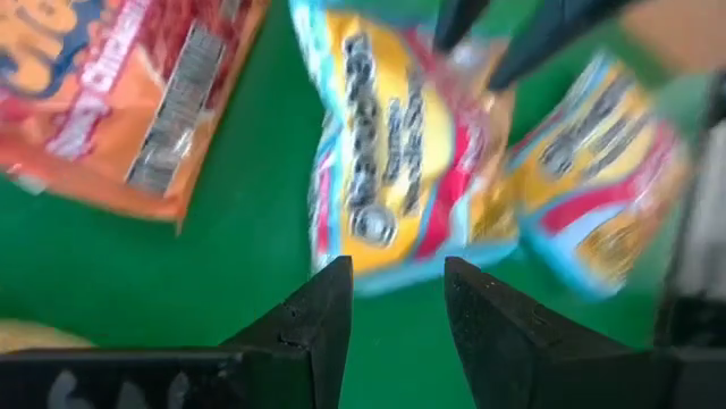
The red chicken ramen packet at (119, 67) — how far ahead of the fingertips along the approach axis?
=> Something like 4.6 centimetres.
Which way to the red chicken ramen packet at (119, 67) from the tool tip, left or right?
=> Left!
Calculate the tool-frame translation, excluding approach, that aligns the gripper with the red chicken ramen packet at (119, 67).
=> You'd move 10.1 centimetres left and 5.8 centimetres up.
